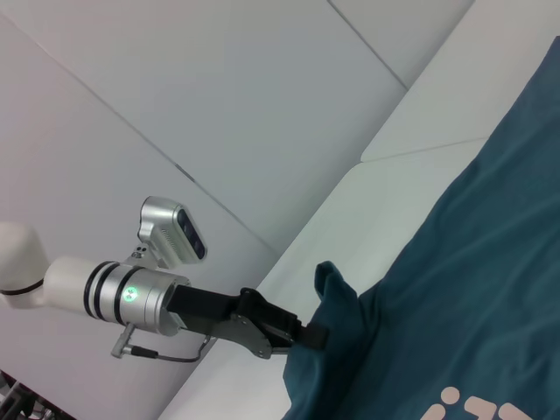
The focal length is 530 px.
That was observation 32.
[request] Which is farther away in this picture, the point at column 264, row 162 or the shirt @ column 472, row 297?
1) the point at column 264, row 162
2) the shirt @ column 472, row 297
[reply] 1
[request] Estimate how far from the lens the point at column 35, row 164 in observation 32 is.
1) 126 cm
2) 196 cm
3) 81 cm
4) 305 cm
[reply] 3
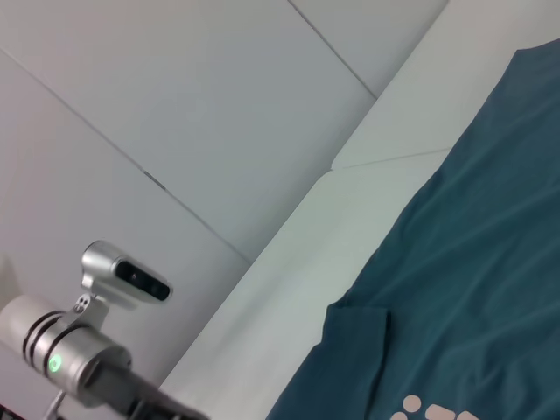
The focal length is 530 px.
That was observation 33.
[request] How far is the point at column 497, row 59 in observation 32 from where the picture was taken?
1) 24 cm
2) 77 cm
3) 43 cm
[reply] 2
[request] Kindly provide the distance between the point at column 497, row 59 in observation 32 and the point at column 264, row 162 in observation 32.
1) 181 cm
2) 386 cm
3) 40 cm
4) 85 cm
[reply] 3
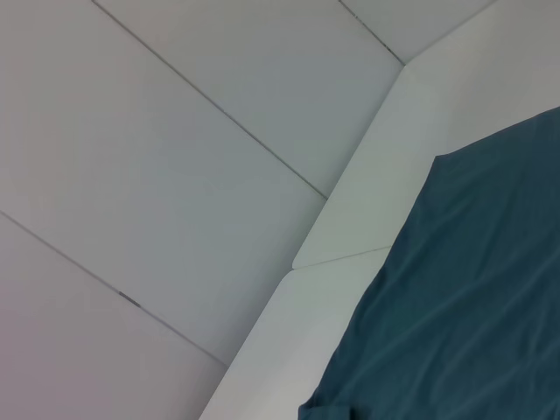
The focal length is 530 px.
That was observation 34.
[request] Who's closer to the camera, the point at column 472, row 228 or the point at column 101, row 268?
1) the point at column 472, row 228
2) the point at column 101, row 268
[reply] 1
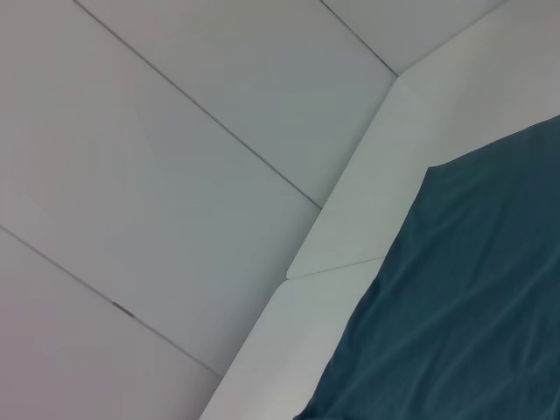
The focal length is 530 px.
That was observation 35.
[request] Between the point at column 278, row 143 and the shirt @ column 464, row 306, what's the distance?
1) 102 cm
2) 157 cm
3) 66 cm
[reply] 3
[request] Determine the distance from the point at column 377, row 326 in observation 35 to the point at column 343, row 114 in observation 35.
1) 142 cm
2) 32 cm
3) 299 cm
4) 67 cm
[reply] 4
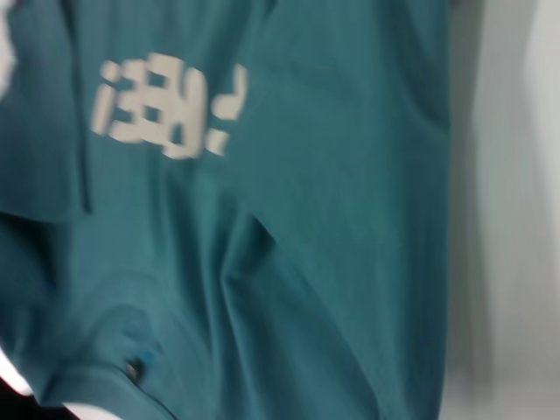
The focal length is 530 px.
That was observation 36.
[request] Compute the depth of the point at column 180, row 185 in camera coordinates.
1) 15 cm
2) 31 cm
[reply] 2
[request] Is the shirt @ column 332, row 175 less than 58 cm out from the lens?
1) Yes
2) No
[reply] 1
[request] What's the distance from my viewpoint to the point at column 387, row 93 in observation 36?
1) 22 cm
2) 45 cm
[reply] 1
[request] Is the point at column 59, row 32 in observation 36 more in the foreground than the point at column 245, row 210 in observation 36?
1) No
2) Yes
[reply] 1
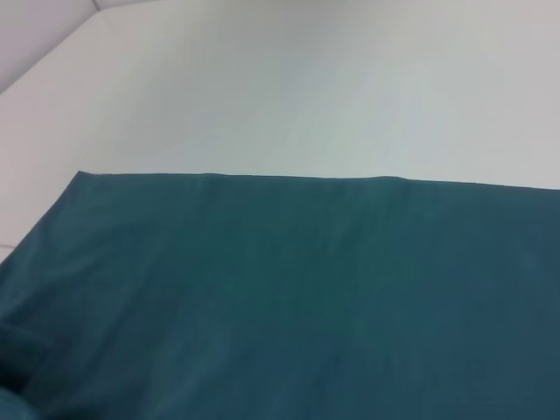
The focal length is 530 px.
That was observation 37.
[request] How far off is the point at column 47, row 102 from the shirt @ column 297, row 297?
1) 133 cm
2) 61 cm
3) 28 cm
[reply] 2
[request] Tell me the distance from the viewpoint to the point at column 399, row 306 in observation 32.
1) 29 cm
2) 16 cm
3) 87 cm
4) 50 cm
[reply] 4
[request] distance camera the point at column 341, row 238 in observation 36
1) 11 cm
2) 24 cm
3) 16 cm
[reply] 2
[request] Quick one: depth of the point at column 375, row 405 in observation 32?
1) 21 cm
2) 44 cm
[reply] 2
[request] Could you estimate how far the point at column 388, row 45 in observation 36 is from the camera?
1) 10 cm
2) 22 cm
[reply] 2
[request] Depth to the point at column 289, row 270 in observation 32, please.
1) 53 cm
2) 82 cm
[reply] 2
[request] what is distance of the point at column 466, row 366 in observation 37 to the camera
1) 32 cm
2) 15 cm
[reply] 1
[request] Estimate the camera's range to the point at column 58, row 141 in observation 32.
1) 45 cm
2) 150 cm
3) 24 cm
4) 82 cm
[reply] 4
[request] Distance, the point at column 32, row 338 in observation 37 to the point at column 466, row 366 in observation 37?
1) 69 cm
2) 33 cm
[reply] 2
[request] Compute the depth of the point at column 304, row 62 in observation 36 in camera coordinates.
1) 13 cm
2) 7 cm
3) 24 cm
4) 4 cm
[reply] 3
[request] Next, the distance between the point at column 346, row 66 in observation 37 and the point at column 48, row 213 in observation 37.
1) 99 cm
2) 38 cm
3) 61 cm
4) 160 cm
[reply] 2
